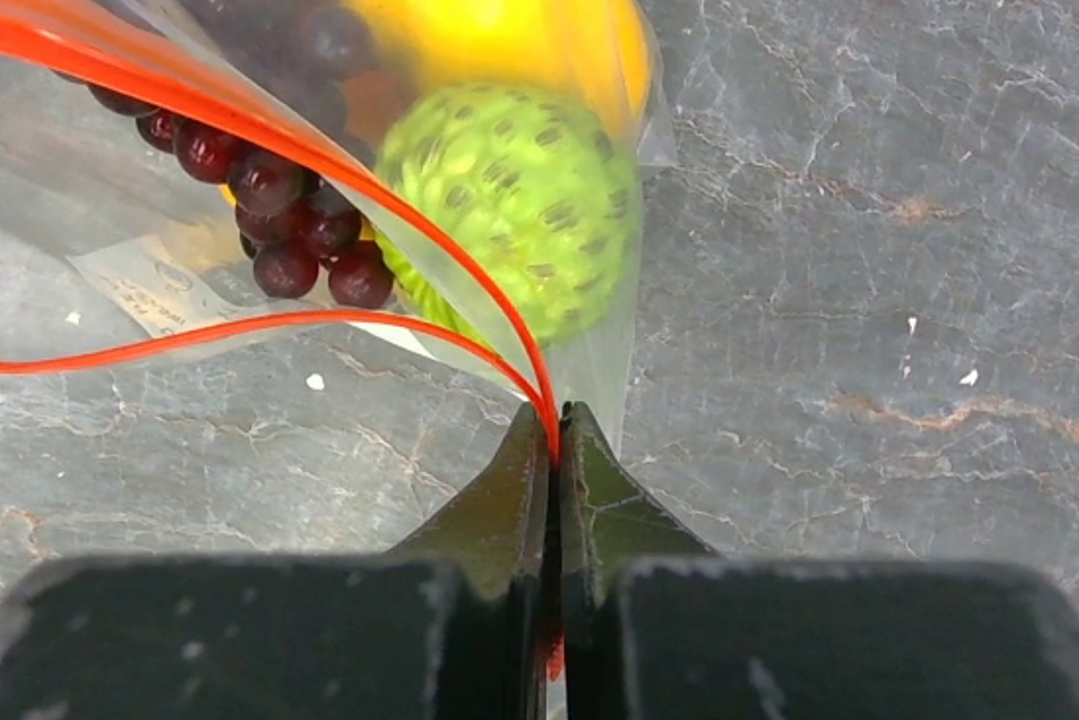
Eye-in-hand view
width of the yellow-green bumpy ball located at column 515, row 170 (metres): 0.069
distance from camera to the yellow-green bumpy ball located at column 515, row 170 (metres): 0.187
